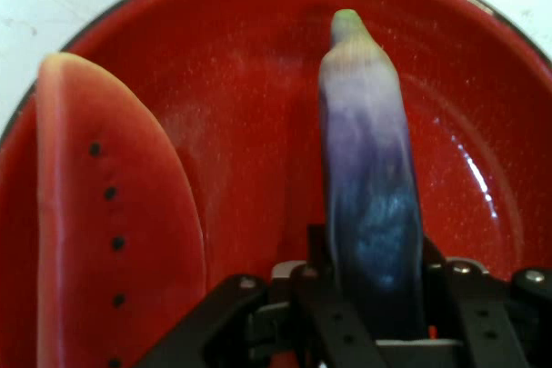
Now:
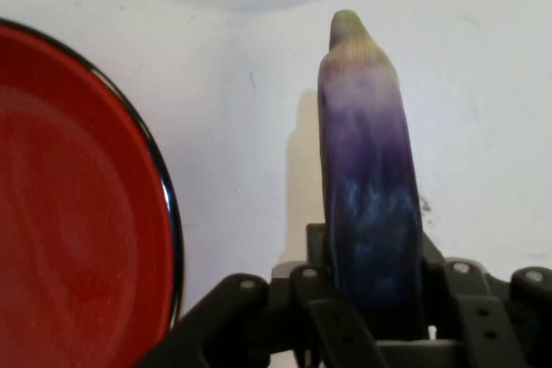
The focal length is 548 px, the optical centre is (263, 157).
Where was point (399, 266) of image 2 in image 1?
moved
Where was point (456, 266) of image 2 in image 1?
on the gripper
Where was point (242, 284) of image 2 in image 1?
on the gripper
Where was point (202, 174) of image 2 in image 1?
out of view
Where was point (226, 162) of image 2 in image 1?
out of view
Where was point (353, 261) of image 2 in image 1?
moved
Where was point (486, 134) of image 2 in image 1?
out of view
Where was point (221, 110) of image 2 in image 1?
out of view
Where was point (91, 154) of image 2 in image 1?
[496, 196]
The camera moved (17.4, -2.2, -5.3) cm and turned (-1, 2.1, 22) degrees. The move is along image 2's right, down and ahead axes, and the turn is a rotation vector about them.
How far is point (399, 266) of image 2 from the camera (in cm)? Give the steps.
Same point in image 1: it moved, so can't triangulate
Estimated depth: about 14.0 cm
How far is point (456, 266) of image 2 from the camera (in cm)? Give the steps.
Same point in image 1: it moves with the camera, so can't triangulate
Estimated depth: about 13.8 cm
